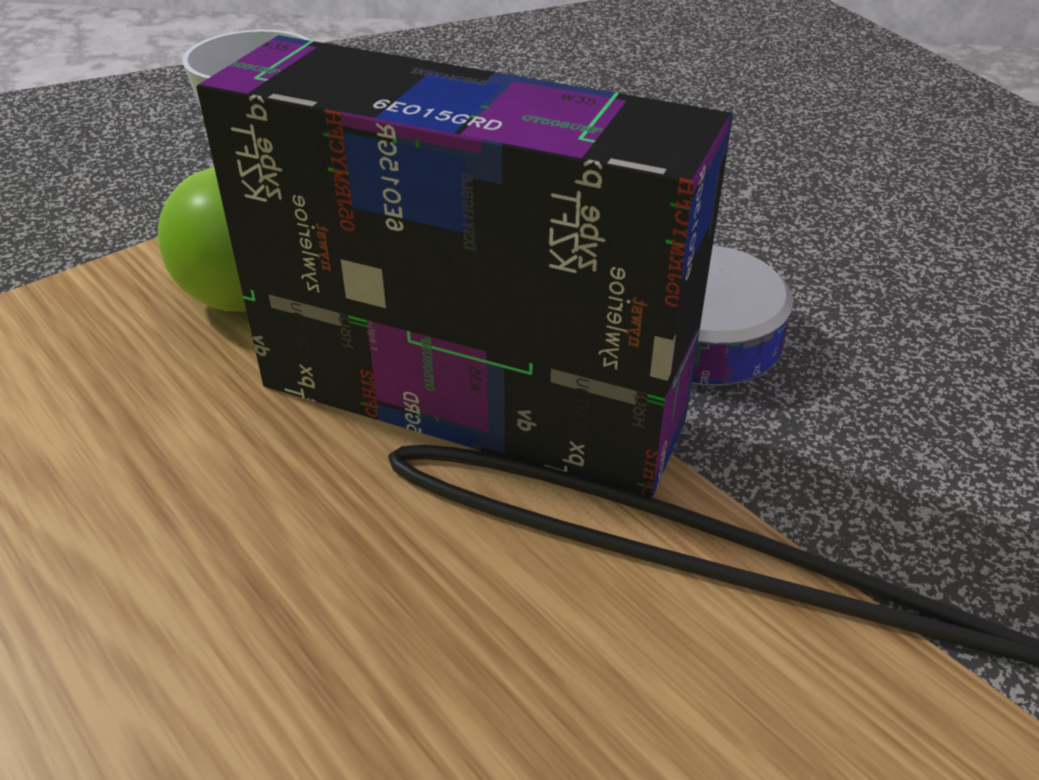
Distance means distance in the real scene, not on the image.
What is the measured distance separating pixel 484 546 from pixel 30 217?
0.397 metres

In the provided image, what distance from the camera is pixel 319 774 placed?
1.082ft

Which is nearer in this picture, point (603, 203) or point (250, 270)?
point (603, 203)

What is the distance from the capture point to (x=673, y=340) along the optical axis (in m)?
0.367

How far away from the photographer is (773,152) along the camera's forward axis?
2.226ft

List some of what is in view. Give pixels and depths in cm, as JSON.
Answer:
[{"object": "box", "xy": [471, 249], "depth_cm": 37.8}]

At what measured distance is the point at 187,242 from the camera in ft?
1.588

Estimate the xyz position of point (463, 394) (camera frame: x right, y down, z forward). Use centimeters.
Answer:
(-2.5, 0.2, 43.0)

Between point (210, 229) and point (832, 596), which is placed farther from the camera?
point (210, 229)

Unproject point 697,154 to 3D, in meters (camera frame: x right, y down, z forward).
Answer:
(0.062, -0.082, 0.337)

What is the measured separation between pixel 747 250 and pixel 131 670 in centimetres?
40.5

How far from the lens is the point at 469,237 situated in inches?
14.75

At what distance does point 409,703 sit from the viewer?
35.0 centimetres

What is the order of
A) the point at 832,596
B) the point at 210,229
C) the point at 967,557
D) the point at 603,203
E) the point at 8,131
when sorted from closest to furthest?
the point at 603,203, the point at 832,596, the point at 967,557, the point at 210,229, the point at 8,131

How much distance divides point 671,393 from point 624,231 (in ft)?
0.271

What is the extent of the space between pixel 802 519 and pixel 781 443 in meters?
0.048

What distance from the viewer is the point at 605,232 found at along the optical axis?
13.73 inches

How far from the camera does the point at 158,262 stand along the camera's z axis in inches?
22.41
